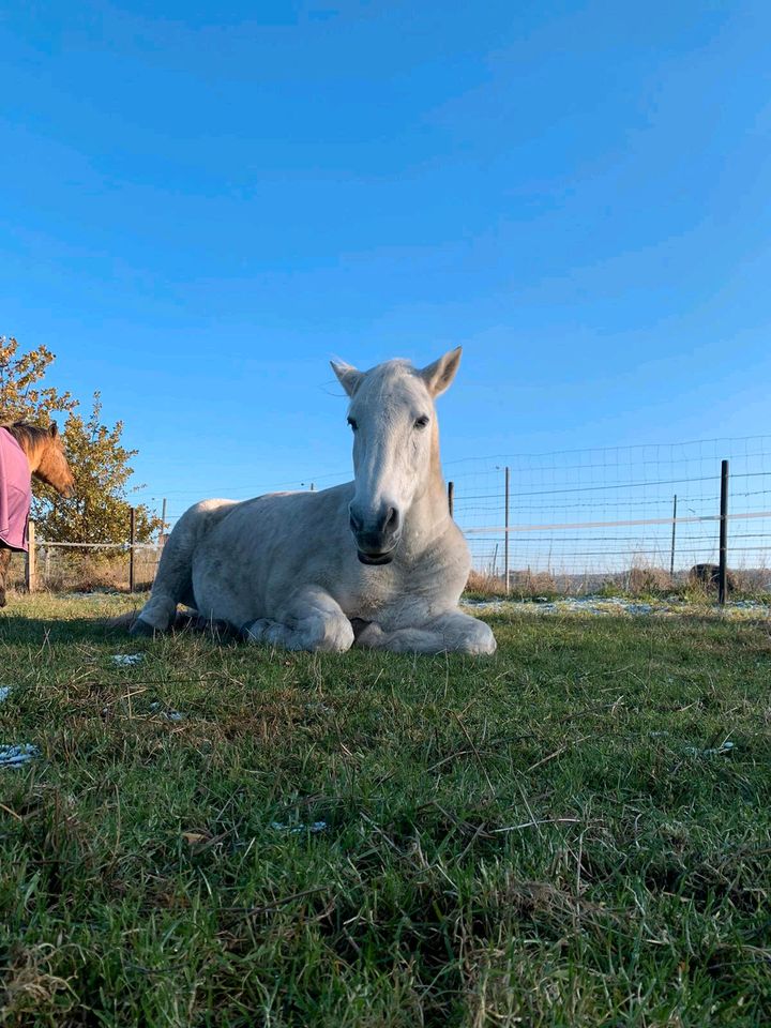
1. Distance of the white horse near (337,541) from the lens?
3.336 m
